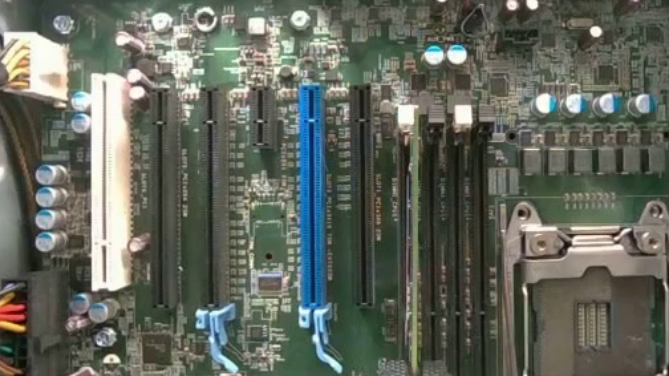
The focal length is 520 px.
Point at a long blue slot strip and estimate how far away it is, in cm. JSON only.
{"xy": [313, 315], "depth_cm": 21.1}
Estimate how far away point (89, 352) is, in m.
0.219
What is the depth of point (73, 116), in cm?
22.1
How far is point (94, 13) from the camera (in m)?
0.222
